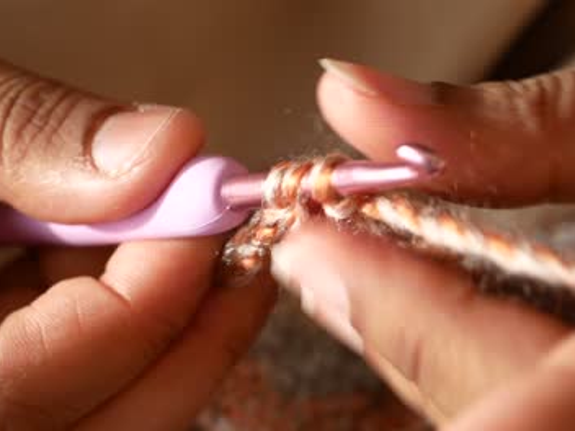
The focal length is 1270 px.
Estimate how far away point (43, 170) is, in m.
0.259
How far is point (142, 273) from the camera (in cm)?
25.5
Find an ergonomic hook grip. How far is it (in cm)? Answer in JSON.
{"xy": [149, 222], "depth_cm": 25.6}
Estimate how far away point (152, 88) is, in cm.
33.8
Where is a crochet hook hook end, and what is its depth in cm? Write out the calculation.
Location: (350, 177)
Endpoints: (222, 195), (443, 162)
Apparent size = √((443 − 222)² + (195 − 162)²) = 223 px
Actual size ≈ 3.8 cm
Depth = focal length × actual size / apparent size = 1270 × 3.8 / 223 = 21.6 cm
